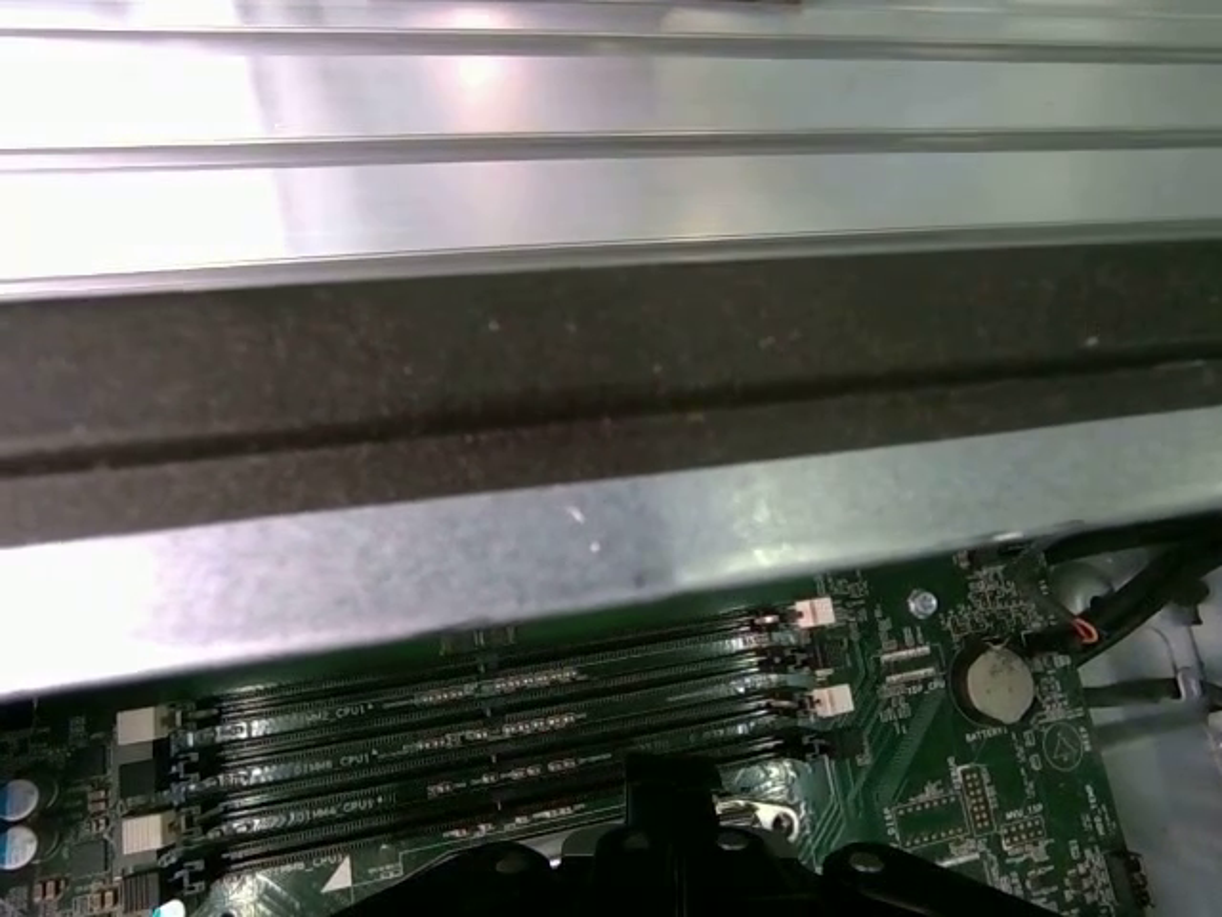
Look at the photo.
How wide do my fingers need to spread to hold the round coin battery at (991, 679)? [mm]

22 mm

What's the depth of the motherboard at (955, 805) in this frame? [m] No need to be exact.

0.19 m

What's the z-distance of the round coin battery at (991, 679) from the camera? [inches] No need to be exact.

8 in

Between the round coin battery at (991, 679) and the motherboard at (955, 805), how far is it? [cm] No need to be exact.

3 cm

